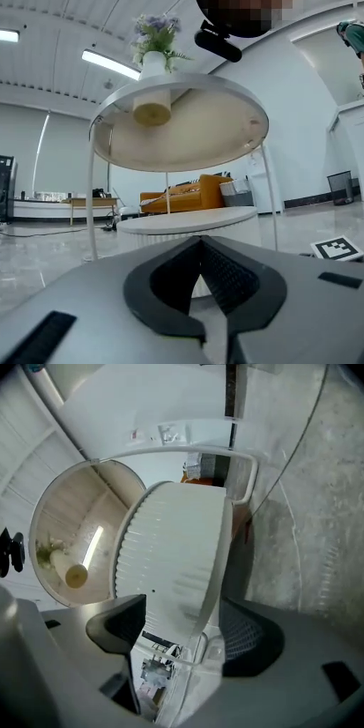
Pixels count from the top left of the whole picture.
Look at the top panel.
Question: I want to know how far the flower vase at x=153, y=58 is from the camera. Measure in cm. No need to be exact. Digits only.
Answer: 29

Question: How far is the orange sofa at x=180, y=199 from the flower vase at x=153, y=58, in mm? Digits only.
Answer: 1525

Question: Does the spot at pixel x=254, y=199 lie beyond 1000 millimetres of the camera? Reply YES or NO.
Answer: YES

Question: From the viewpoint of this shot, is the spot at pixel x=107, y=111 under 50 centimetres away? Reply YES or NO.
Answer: YES

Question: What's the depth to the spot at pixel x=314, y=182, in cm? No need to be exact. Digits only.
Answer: 108

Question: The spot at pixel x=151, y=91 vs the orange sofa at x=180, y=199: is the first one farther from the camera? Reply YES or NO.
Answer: NO

